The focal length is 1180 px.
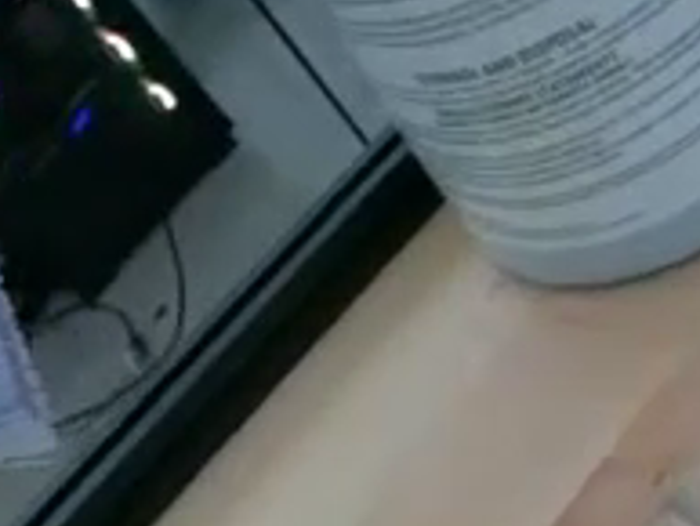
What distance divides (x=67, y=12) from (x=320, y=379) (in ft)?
7.221

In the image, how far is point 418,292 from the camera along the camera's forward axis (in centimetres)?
33.7

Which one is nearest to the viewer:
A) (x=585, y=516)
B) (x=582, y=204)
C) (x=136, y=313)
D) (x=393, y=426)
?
(x=585, y=516)

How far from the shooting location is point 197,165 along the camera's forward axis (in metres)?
2.608

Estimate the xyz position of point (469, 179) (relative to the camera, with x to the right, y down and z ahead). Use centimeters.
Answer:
(2.9, -2.0, 28.3)

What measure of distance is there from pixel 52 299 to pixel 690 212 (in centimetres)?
240.5

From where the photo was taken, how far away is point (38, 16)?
2.402 m

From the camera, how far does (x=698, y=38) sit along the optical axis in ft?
0.818

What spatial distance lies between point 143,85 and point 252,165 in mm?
247

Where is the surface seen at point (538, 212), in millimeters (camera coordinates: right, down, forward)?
(44, -12, 277)

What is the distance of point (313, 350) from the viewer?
0.346m

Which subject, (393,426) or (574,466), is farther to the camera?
(393,426)

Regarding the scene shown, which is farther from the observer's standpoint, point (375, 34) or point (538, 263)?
point (538, 263)

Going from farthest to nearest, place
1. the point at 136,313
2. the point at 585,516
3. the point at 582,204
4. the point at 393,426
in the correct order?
the point at 136,313 > the point at 393,426 > the point at 582,204 > the point at 585,516

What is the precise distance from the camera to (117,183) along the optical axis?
8.282ft

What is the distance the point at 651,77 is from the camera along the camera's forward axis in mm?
250

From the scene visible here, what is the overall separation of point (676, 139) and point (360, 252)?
117 millimetres

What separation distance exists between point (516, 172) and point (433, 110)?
0.074ft

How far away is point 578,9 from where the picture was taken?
24.1 centimetres

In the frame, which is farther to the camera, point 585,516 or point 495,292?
point 495,292

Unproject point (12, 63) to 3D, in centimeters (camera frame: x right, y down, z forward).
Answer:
(-58.0, -34.7, 239.4)

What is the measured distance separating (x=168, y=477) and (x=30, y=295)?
7.667 ft

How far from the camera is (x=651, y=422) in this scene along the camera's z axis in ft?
0.829
